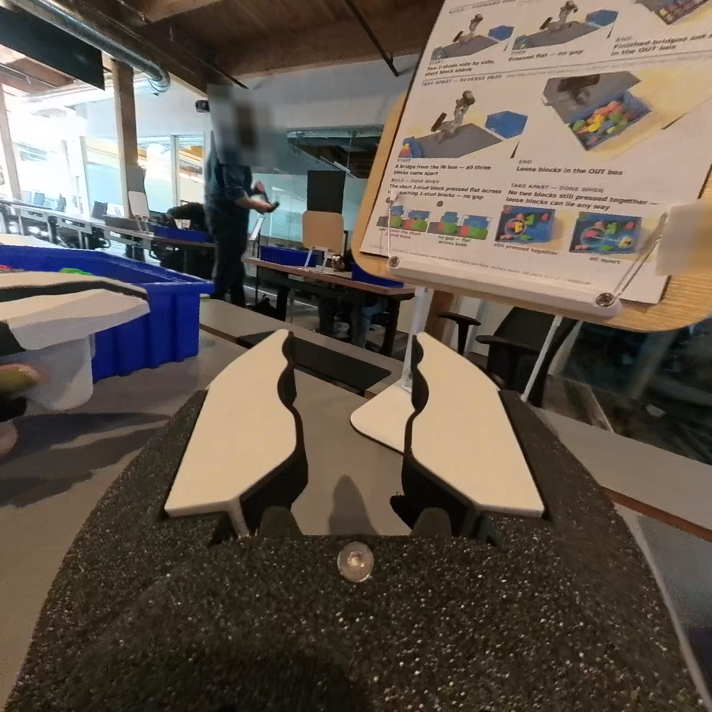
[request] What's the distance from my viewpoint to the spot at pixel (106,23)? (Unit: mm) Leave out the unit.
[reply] 3489
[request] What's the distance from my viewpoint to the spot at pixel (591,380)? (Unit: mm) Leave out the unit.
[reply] 3218
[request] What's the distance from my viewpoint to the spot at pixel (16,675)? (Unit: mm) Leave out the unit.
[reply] 113
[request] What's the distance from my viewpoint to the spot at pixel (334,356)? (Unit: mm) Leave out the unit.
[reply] 501
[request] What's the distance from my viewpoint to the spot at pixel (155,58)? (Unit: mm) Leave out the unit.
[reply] 3823
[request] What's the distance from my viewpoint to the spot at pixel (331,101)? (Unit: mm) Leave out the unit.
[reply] 3882
